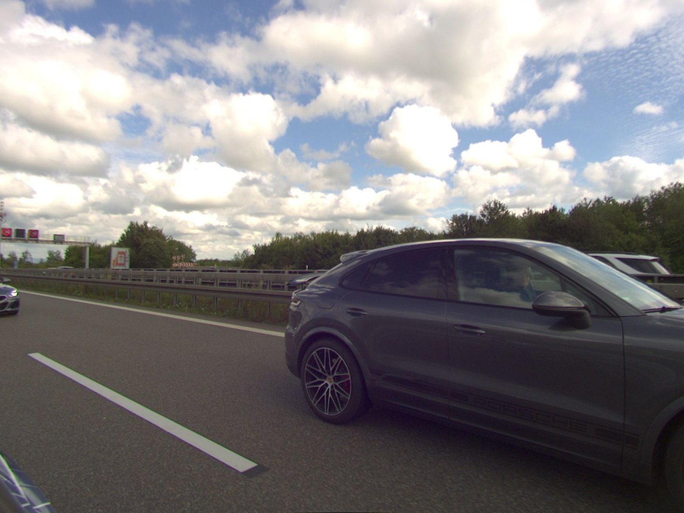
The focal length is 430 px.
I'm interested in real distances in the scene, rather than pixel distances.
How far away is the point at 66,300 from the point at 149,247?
56.0 metres

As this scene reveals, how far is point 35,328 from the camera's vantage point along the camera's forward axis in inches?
404

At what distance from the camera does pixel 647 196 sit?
6843cm

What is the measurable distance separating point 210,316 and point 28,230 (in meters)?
81.8

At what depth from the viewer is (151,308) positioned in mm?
14711

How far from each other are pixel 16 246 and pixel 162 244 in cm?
2610

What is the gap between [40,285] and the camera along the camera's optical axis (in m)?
28.0

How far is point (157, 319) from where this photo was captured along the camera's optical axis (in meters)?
11.5

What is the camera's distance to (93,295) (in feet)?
66.2

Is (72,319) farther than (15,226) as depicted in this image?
No

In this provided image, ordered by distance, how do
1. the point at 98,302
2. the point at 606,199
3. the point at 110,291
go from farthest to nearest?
1. the point at 606,199
2. the point at 110,291
3. the point at 98,302

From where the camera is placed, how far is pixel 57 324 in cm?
1081

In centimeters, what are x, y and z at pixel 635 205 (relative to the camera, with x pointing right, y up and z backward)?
(4786, 809, -6894)

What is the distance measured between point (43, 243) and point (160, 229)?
67.7 ft

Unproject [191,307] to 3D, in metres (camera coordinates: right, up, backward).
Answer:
(-5.19, -1.70, -14.77)

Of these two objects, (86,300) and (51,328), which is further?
(86,300)

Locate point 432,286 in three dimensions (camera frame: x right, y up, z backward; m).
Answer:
(1.07, -0.34, -4.99)

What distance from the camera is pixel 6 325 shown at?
35.8 ft

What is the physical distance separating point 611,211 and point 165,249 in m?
72.8

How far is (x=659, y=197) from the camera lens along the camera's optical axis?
218 ft

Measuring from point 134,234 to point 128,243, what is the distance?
193 inches

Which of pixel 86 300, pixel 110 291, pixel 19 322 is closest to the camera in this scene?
pixel 19 322

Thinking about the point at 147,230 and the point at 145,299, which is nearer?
the point at 145,299
